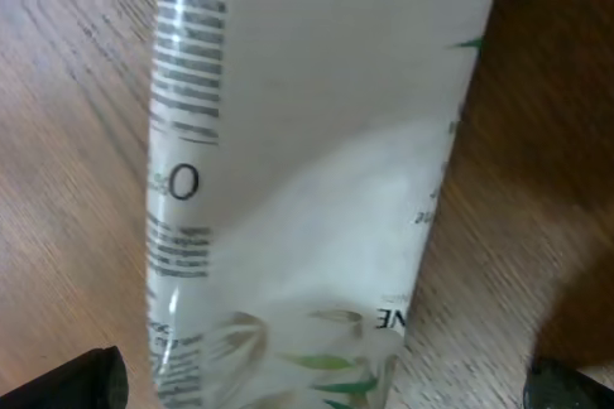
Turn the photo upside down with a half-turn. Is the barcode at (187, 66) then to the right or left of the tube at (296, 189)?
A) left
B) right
B

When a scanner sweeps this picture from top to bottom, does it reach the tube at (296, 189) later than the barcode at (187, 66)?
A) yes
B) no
A

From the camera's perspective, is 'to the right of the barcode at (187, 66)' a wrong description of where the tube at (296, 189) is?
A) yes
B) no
B

